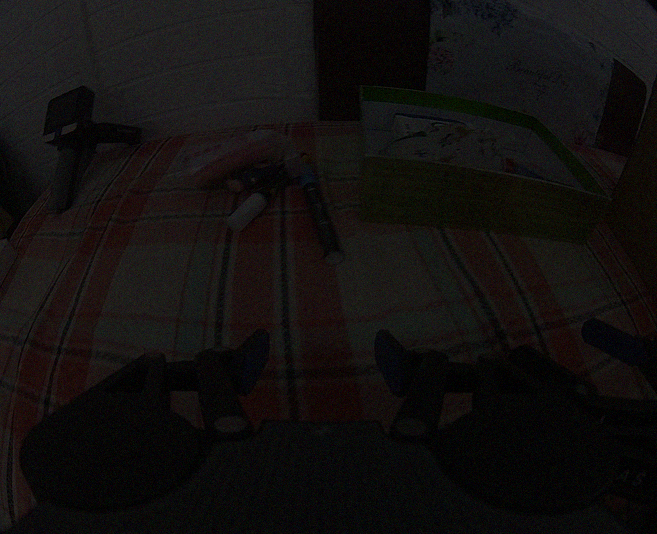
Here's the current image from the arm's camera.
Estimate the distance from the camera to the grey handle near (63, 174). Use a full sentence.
The distance from the camera to the grey handle near (63, 174) comes out to 0.301 metres.

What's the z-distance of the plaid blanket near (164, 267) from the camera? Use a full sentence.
The camera depth at the plaid blanket near (164, 267) is 0.240 metres.

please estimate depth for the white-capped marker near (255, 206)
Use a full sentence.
The distance between the lens and the white-capped marker near (255, 206) is 0.275 metres.

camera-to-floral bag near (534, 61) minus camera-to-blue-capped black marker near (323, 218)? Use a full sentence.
The depth of the floral bag near (534, 61) exceeds that of the blue-capped black marker near (323, 218) by 0.088 metres.

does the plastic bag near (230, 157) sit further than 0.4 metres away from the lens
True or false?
False

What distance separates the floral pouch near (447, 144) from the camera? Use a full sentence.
From the viewpoint of this photo, the floral pouch near (447, 144) is 0.259 metres away.

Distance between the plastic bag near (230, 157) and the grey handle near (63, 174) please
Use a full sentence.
The Euclidean distance from the plastic bag near (230, 157) to the grey handle near (63, 174) measures 0.271 metres.

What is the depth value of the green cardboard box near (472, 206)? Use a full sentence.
The camera depth at the green cardboard box near (472, 206) is 0.245 metres.

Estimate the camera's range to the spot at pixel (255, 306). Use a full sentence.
The spot at pixel (255, 306) is at a depth of 0.219 metres.

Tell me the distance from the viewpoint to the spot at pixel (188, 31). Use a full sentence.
From the viewpoint of this photo, the spot at pixel (188, 31) is 0.327 metres away.

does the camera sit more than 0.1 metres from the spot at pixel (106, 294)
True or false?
True

